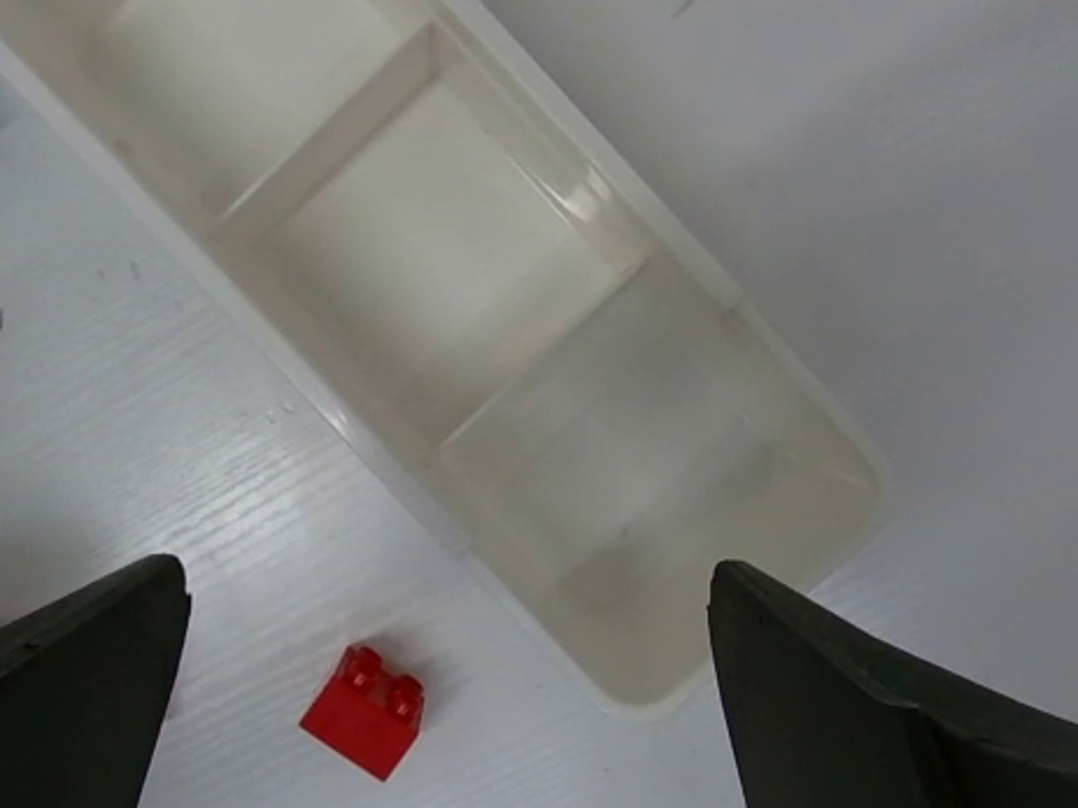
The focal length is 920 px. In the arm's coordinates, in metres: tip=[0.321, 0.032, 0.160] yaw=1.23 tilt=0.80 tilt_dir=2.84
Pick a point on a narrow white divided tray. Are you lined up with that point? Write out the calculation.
Narrow white divided tray: pixel (285, 84)
Going straight down, the gripper lands at: (478, 502)
Offset right in the image ≈ -0.062 m
Offset up in the image ≈ 0.126 m
Image right, in the arm's axes = (cos(yaw), sin(yaw)) = (cos(1.23), sin(1.23)) = (0.334, 0.942)
Image up, in the arm's axes = (-sin(yaw), cos(yaw)) = (-0.942, 0.334)
Move = offset right × image right + offset up × image up = -0.062 × (0.334, 0.942) + 0.126 × (-0.942, 0.334) = (-0.139, -0.016) m
Target = tip + move = (0.321, 0.032) + (-0.139, -0.016) = (0.182, 0.016) m
Length of the move = √((-0.139)² + (-0.016)²) = 0.140 m
Lined up (within 0.02 m)? 0.140 ≥ 0.02, so no
